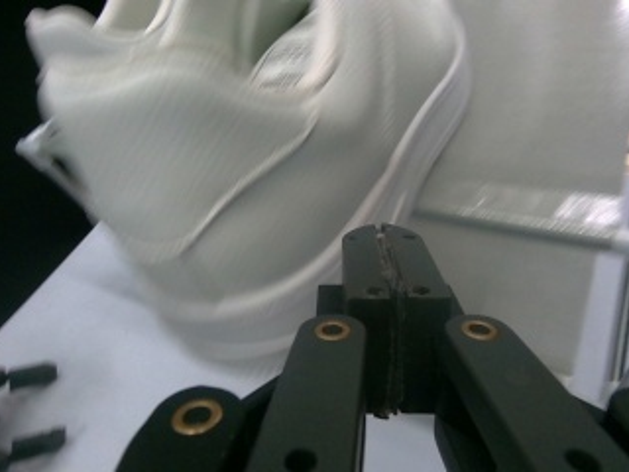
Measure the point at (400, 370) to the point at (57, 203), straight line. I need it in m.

It's about 1.262 m.

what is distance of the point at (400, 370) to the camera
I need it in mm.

Around 79 mm.

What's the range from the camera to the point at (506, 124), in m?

Estimated at 0.206 m.

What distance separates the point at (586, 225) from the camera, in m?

Close to 0.159 m.

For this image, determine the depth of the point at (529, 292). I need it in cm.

It's roughly 34.0 cm from the lens.

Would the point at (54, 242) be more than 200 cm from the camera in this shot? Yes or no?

no

